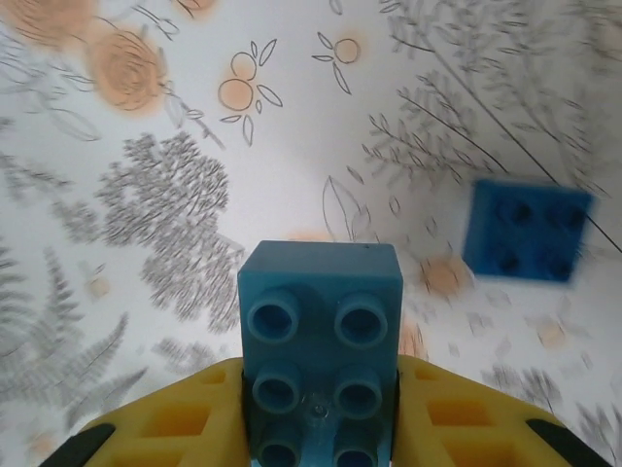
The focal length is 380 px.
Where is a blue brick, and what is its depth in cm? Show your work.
Pixel: (321, 304)
Endpoints: (243, 354), (397, 354)
Span in pixels = 397 - 243 = 154 px
Real span ≈ 3.0 cm
Distance from the camera = focal length · real span / span in pixels = 380 · 3.0 / 154 = 7.4 cm
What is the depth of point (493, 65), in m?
0.126
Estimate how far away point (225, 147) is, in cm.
14.3
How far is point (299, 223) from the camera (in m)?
0.148
